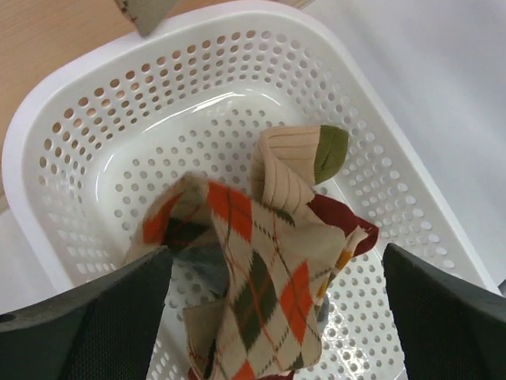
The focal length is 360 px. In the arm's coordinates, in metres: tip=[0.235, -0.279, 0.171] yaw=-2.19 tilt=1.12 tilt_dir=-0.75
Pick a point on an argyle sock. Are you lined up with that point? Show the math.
Argyle sock: pixel (255, 297)
Where the gripper would land, going straight down: (245, 264)
Error right in the picture ≈ 0.008 m
Error up in the picture ≈ -0.020 m
Picture right, in the arm's axes = (cos(yaw), sin(yaw)) = (cos(-2.19), sin(-2.19)) = (-0.580, -0.814)
Picture up, in the arm's axes = (-sin(yaw), cos(yaw)) = (0.814, -0.580)
Move = error right × picture right + error up × picture up = 0.008 × (-0.580, -0.814) + (-0.020) × (0.814, -0.580) = (-0.021, 0.005) m
New position = tip + move = (0.235, -0.279) + (-0.021, 0.005) = (0.214, -0.274) m
Distance to move = √((-0.021)² + 0.005²) = 0.022 m
Lined up (within 0.02 m)? 0.022 ≥ 0.02, so no
